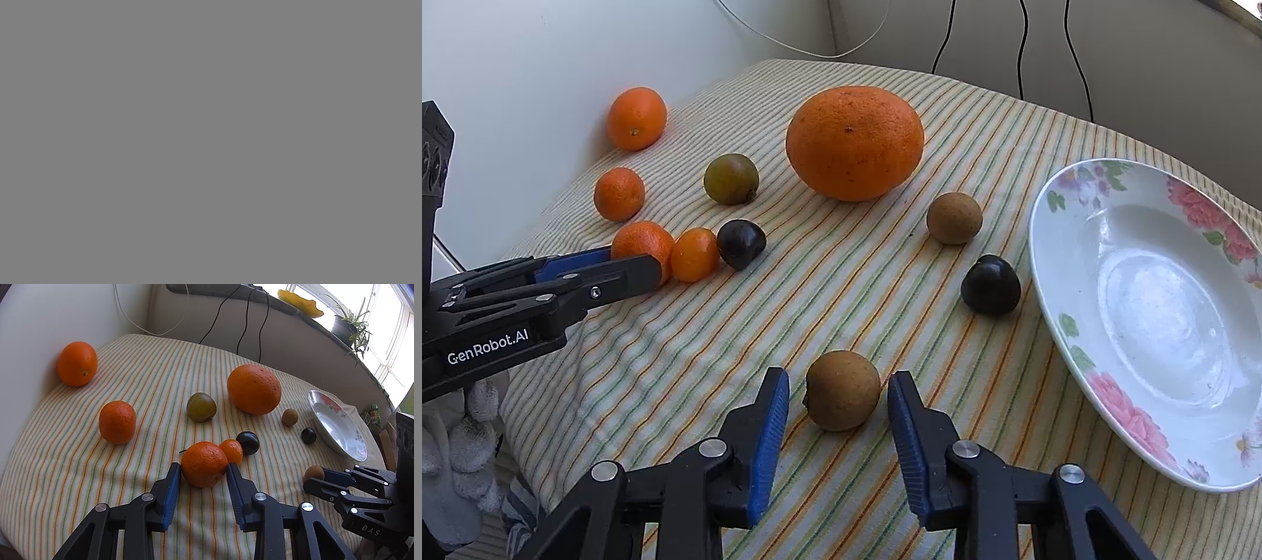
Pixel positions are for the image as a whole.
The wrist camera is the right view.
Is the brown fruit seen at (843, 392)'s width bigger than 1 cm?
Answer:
yes
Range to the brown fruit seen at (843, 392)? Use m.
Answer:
0.107 m
